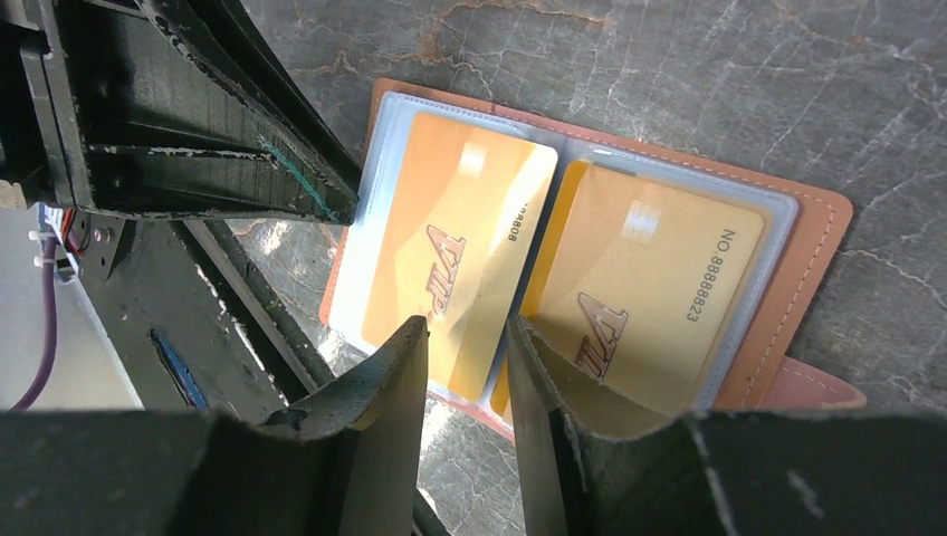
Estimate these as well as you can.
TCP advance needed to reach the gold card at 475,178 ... 3.9 centimetres
